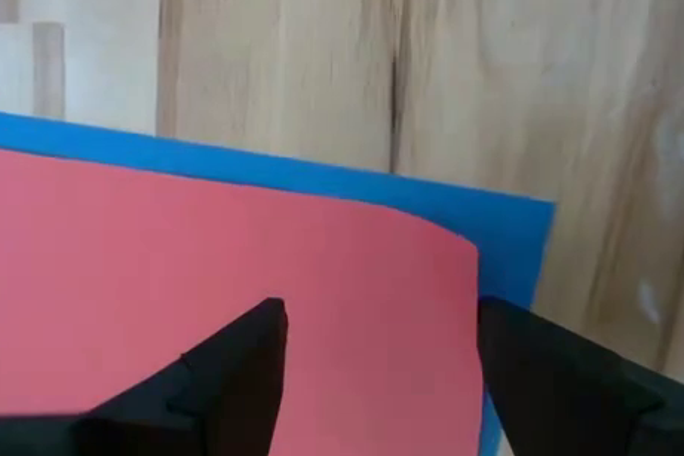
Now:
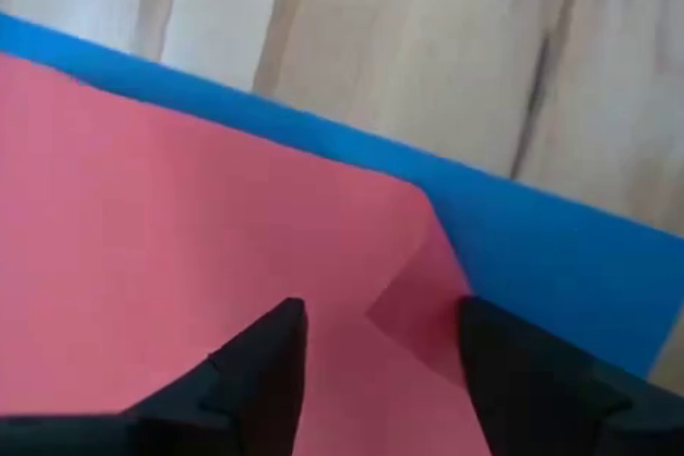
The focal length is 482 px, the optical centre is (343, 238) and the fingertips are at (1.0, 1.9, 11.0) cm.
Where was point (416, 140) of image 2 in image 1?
[307, 156]
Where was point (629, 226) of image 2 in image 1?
[490, 197]
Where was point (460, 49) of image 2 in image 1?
[327, 76]
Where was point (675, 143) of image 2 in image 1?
[511, 125]
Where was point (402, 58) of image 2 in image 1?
[281, 89]
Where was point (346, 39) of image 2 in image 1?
[229, 79]
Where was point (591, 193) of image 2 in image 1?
[455, 175]
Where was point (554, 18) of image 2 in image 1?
[397, 41]
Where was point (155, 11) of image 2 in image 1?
[49, 77]
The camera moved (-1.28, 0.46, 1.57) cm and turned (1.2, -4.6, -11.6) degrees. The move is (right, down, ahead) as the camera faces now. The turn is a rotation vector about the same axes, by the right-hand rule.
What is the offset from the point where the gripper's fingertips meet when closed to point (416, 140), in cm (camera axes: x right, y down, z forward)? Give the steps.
Match in image 1: (307, 156)
Lens distortion: small
With the camera's turn undone = (307, 156) rotated by (-1.2, 4.6, 11.6) degrees = (362, 165)
Parallax in x = 362 − 416 = -54 px
Pixels from centre = 362 − 343 = 19 px
Depth = (focal length × move right − pixels from centre × move ahead) ÷ parallax = (482 × (-1.28) − 19 × 1.57) ÷ (-54) = (-616.96 − 29.83) ÷ (-54) = -646.79 ÷ (-54) = 12.0 cm
Right of the camera = (x − centre x) × depth ÷ focal length = (416 − 343) × 12.0 ÷ 482 = 1.8 cm
Down from the camera = (y − centre y) × depth ÷ focal length = (140 − 238) × 12.0 ÷ 482 = -2.4 cm
From the fingertips = (right, down, depth) − fingertips = (1.8, -2.4, 12.0) − (1.0, 1.9, 11.0) = (0.8, -4.3, 1.0) cm
Would closing now pinch that exact spot? no
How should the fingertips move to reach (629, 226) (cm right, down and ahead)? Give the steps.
Match in image 1: (490, 197)
Lens distortion: small
With the camera's turn undone = (490, 197) rotated by (-1.2, 4.6, 11.6) degrees = (537, 241)
Parallax in x = 537 − 629 = -92 px
Pixels from centre = 537 − 343 = 194 px
Depth = (focal length × move right − pixels from centre × move ahead) ÷ parallax = (482 × (-1.28) − 194 × 1.57) ÷ (-92) = (-616.96 − 304.58) ÷ (-92) = -921.54 ÷ (-92) = 10.0 cm
Right of the camera = (x − centre x) × depth ÷ focal length = (629 − 343) × 10.0 ÷ 482 = 5.9 cm
Down from the camera = (y − centre y) × depth ÷ focal length = (226 − 238) × 10.0 ÷ 482 = -0.2 cm
From the fingertips = (right, down, depth) − fingertips = (5.9, -0.2, 10.0) − (1.0, 1.9, 11.0) = (4.9, -2.1, -1.0) cm
Would closing now pinch that exact spot? no
